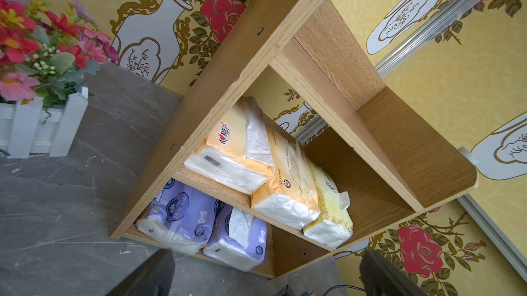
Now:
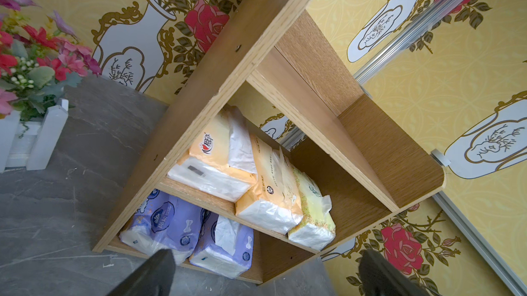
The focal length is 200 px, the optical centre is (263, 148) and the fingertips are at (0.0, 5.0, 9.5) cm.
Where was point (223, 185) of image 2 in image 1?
[239, 177]
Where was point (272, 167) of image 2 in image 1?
[288, 160]
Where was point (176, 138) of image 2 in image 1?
[194, 127]
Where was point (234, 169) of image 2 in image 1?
[251, 161]
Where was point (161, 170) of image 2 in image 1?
[177, 159]
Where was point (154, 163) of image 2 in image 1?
[170, 152]
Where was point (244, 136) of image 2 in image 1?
[261, 128]
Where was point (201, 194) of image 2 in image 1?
[217, 186]
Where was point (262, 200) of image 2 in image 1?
[279, 194]
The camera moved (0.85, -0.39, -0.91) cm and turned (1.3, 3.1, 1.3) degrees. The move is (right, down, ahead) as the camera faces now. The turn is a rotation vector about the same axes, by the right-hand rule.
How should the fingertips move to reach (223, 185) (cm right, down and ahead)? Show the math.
Match in image 1: (239, 177)
Lens distortion: small
Without the rotation = (239, 177) rotated by (-1.3, -3.1, -1.3) degrees = (229, 183)
Parallax in x = 229 - 223 = 6 px, too small to triangulate
Depth ≈ 24.0 cm
Right of the camera ≈ -4.9 cm
Down from the camera ≈ 4.2 cm
From the fingertips = (right, down, depth) - fingertips = (-4.9, 4.2, 24.0) - (0.0, 5.0, 9.5) = (-4.9, -0.8, 14.5) cm
If I closed now, would that point be between the fingertips? no
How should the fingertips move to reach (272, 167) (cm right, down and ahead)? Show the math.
Match in image 1: (288, 160)
Lens distortion: small
Without the rotation = (288, 160) rotated by (-1.3, -3.1, -1.3) degrees = (277, 164)
Parallax in x = 277 - 272 = 5 px, too small to triangulate
Depth ≈ 31.2 cm
Right of the camera ≈ 1.4 cm
Down from the camera ≈ 2.8 cm
From the fingertips = (right, down, depth) - fingertips = (1.4, 2.8, 31.2) - (0.0, 5.0, 9.5) = (1.4, -2.2, 21.7) cm
If I closed now, would that point be between the fingertips? no
